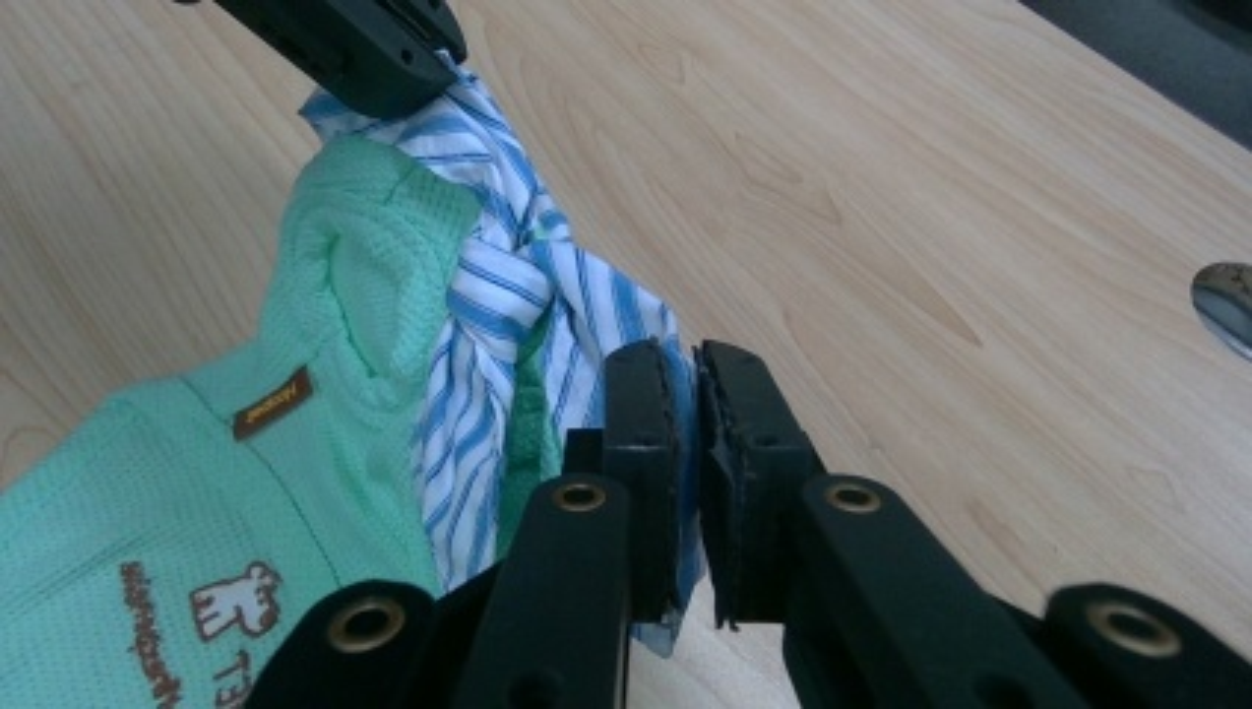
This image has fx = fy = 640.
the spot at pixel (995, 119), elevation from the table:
0 inches
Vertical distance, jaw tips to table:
4 inches
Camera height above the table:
8 inches
